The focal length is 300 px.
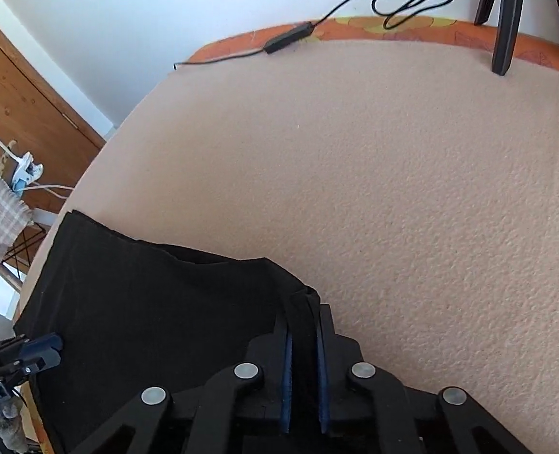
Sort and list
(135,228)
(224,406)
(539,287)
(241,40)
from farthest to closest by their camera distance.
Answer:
(241,40) > (135,228) > (539,287) > (224,406)

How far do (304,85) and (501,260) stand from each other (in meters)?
0.211

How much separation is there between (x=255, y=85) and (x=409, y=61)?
154 millimetres

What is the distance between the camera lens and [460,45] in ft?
0.640

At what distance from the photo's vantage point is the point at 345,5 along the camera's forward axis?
0.277 meters

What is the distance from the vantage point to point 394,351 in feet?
0.385

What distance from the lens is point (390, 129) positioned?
18.0 cm

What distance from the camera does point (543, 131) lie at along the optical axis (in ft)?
0.418

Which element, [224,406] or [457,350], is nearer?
[224,406]

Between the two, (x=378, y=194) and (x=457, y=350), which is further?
(x=378, y=194)

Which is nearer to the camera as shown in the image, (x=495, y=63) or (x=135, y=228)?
(x=495, y=63)

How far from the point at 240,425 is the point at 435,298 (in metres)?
0.101

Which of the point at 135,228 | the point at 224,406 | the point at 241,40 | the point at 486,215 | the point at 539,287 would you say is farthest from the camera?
the point at 241,40

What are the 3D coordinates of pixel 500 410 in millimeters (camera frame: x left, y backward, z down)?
(-91, -81, 77)

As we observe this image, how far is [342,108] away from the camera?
208 millimetres

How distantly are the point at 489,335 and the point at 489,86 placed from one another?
177 mm

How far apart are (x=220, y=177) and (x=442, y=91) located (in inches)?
7.12

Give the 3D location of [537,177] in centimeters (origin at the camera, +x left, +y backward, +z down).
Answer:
(-14.3, -11.9, -3.0)

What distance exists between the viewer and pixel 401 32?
0.236m

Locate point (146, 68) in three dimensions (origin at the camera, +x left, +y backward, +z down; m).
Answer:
(0.355, -0.649, -0.417)

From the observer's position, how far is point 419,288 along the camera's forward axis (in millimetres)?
126

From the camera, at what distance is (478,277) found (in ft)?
0.375

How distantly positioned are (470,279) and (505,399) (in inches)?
2.34
